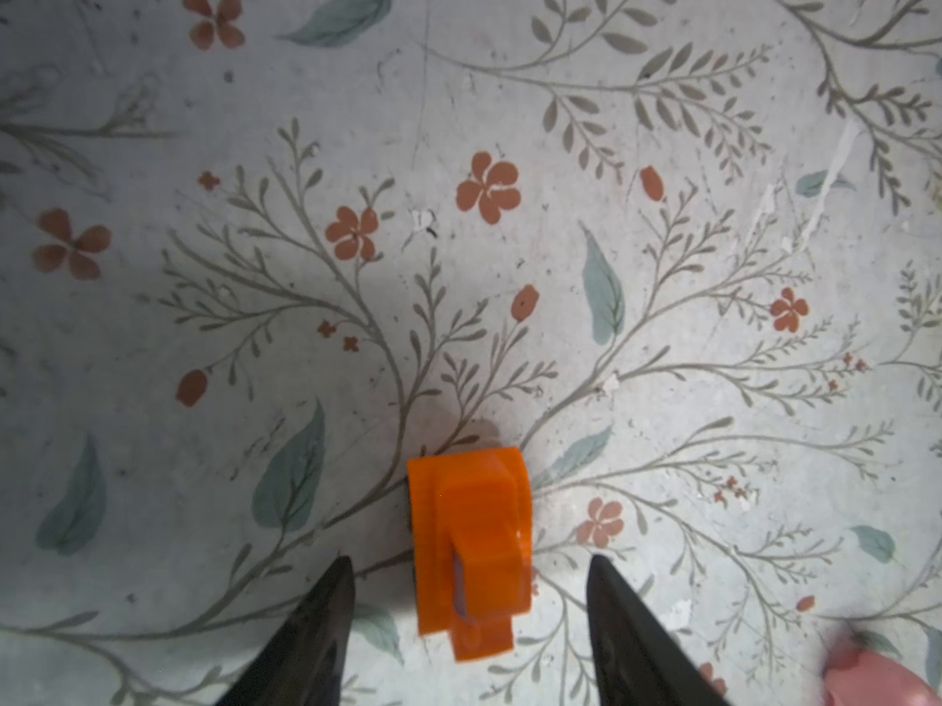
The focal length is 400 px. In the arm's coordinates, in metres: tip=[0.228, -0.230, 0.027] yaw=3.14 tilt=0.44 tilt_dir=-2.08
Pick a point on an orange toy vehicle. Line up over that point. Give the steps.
Orange toy vehicle: at (470, 491)
Going straight down, the gripper lands at: (466, 582)
Error right in the image: about 0.000 m
Error up in the image: about 0.023 m
Image right, in the arm's axes = (cos(yaw), sin(yaw)) = (cos(3.14), sin(3.14)) = (-1.000, 0.002)
Image up, in the arm's axes = (-sin(yaw), cos(yaw)) = (-0.002, -1.000)
Move = error right * image right + error up * image up = 0.000 * (-1.000, 0.002) + 0.023 * (-0.002, -1.000) = (0.000, -0.023) m
Goal = tip + move = (0.228, -0.230) + (0.000, -0.023) = (0.228, -0.253) m
Length of the move = sqrt(0.000^2 + (-0.023)^2) = 0.023 m
Lined up before moving (within 0.02 m)? 0.023 >= 0.02, so no
